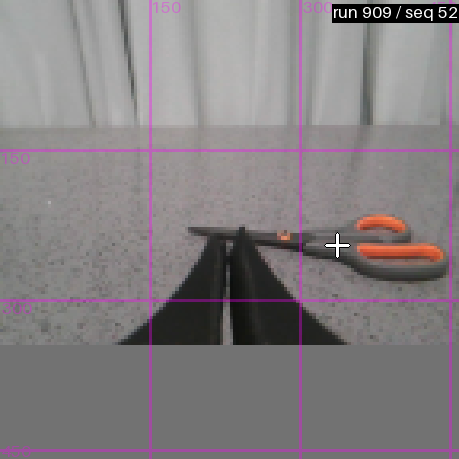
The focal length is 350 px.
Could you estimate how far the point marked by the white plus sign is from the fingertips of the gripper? About 18.0 centimetres.
